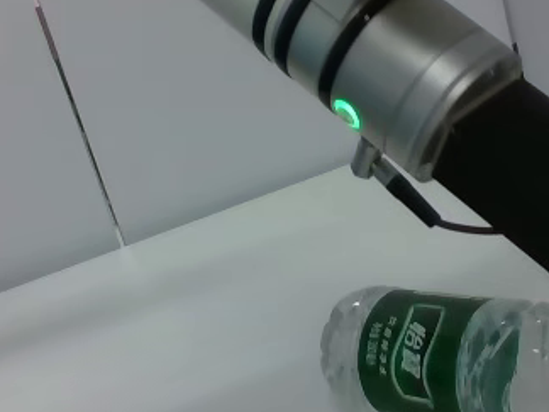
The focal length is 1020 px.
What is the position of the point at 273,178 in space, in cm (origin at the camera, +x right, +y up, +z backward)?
(-0.1, 2.5, -93.1)

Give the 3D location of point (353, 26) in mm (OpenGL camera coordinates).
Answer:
(28, 65, -368)

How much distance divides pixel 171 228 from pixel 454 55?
22.89 inches

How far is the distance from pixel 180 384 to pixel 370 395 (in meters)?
0.164

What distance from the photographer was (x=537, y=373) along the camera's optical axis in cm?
41.2

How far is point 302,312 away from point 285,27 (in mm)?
291

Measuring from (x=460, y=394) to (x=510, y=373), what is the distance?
0.078 ft

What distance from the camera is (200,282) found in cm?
74.8

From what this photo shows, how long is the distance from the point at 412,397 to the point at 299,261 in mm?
296

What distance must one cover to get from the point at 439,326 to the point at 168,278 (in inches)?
14.56

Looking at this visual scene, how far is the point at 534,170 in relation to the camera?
0.340 metres

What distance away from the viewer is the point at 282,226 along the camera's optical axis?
32.26 inches

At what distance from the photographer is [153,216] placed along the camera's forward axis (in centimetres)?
90.4

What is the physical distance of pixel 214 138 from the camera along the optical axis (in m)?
0.904

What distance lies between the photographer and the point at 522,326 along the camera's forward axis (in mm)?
423

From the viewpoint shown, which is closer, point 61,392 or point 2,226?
point 61,392

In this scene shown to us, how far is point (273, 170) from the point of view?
3.046ft

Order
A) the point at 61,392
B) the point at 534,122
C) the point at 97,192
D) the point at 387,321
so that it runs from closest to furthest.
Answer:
1. the point at 534,122
2. the point at 387,321
3. the point at 61,392
4. the point at 97,192

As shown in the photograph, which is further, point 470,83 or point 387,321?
point 387,321

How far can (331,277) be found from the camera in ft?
2.255

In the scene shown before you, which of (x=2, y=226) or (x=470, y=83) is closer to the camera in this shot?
(x=470, y=83)

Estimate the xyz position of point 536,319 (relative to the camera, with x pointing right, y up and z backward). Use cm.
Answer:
(10.8, -4.7, -42.5)

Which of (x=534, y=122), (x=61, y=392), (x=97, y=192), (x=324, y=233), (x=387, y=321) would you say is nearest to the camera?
(x=534, y=122)
